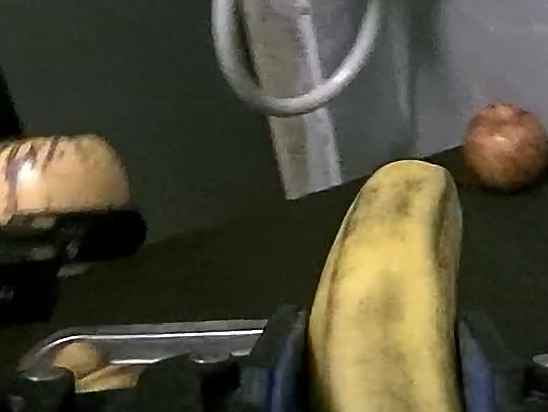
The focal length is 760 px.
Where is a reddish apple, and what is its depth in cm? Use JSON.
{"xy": [507, 147], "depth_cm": 56.1}
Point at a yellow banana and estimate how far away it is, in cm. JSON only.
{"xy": [394, 359], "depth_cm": 11.8}
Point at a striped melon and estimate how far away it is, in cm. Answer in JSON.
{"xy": [58, 178], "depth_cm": 24.8}
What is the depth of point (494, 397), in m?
0.103
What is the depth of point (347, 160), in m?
0.941
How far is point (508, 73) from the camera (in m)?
0.639
